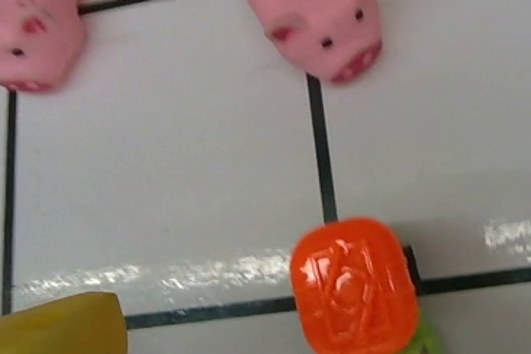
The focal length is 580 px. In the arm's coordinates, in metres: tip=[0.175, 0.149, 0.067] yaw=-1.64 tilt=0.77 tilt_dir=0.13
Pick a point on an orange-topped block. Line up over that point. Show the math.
Orange-topped block: pixel (356, 292)
Where the gripper would land: (360, 313)
Error right in the picture ~ 0.000 m
Error up in the picture ~ 0.004 m
Picture right, in the arm's axes = (cos(yaw), sin(yaw)) = (cos(-1.64), sin(-1.64)) = (-0.069, -0.998)
Picture up, in the arm's axes = (-sin(yaw), cos(yaw)) = (0.998, -0.069)
Move = error right * picture right + error up * picture up = 0.000 * (-0.069, -0.998) + 0.004 * (0.998, -0.069) = (0.004, 0.000) m
New position = tip + move = (0.175, 0.149) + (0.004, 0.000) = (0.179, 0.149) m
Distance to move = sqrt(0.004**2 + 0.000**2) = 0.004 m
Lined up before moving (within 0.02 m)? 0.004 < 0.02, so yes
